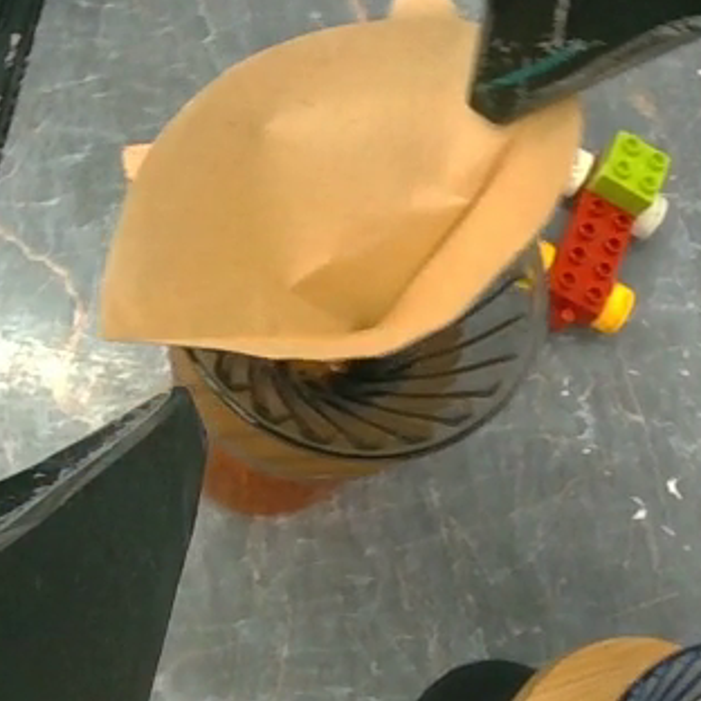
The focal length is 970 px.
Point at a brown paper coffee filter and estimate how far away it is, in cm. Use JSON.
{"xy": [340, 205], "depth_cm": 26.2}
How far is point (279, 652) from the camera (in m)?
0.417
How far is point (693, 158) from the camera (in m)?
0.589
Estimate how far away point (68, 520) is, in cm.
10.0
